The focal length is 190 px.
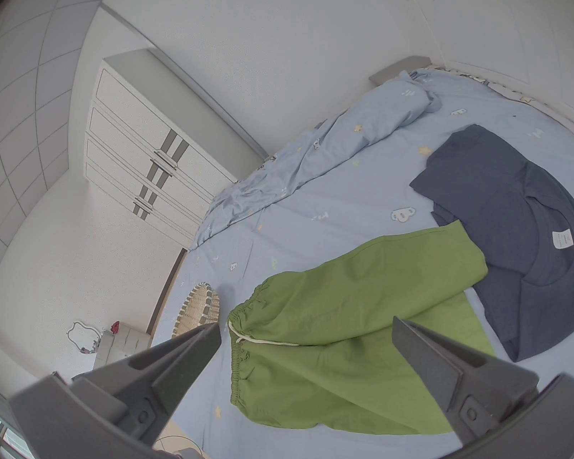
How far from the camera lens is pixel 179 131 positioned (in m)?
1.152

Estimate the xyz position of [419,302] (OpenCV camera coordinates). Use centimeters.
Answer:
(18.1, 10.0, 20.6)

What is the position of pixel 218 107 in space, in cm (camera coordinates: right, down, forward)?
(-62.5, -109.0, 144.7)

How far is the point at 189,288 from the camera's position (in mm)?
906

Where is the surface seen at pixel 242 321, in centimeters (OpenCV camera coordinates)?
(-10.2, 20.3, 38.0)

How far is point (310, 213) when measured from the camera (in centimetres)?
56.0

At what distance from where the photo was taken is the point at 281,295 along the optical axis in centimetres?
37.0

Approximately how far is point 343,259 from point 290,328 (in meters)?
0.164

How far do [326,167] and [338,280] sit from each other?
0.460 m

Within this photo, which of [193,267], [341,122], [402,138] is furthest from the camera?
[193,267]

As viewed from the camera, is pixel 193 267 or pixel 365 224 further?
pixel 193 267

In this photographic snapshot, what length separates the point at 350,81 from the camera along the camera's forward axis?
44.97 inches

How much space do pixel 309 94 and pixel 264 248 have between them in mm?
1346

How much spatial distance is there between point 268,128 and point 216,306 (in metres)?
1.550

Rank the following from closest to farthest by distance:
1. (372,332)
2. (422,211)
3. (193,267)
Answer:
(372,332) → (422,211) → (193,267)

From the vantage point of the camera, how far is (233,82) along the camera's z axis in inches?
50.53

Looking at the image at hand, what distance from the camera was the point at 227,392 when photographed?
1.173 feet

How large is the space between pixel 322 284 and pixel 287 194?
484 mm

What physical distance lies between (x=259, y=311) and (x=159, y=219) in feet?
7.192

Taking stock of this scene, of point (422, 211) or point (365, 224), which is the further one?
point (365, 224)

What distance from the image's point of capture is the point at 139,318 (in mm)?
2502

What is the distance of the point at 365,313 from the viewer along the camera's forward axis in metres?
0.244

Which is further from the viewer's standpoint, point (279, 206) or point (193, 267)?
point (193, 267)
